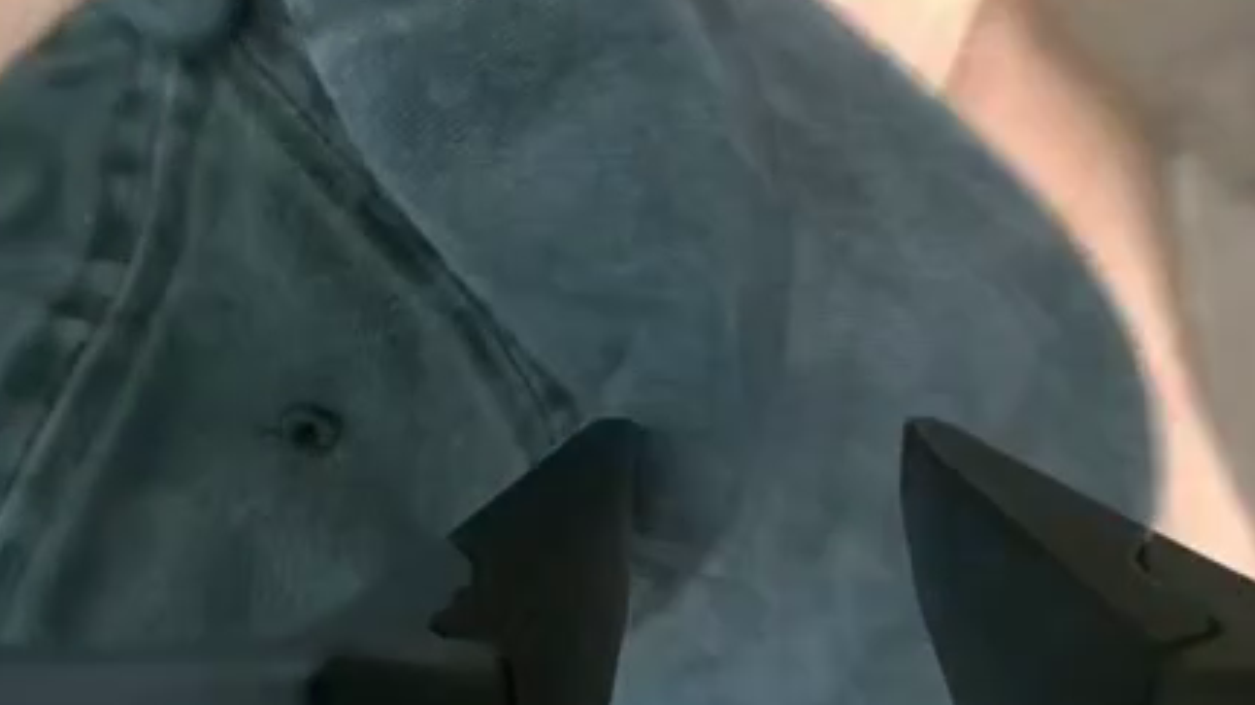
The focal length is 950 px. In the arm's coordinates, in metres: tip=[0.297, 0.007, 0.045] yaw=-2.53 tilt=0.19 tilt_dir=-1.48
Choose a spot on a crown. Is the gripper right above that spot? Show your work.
Crown: pixel (767, 470)
Where the gripper would land: (743, 411)
Error right in the image ≈ 0.005 m
Error up in the image ≈ -0.011 m
Image right, in the arm's axes = (cos(yaw), sin(yaw)) = (cos(-2.53), sin(-2.53)) = (-0.819, -0.574)
Image up, in the arm's axes = (-sin(yaw), cos(yaw)) = (0.574, -0.819)
Move = error right × image right + error up × image up = 0.005 × (-0.819, -0.574) + (-0.011) × (0.574, -0.819) = (-0.010, 0.006) m
Target = tip + move = (0.297, 0.007) + (-0.010, 0.006) = (0.287, 0.013) m
Length of the move = √((-0.010)² + 0.006²) = 0.012 m
Lined up (within 0.02 m)? 0.012 < 0.02, so yes
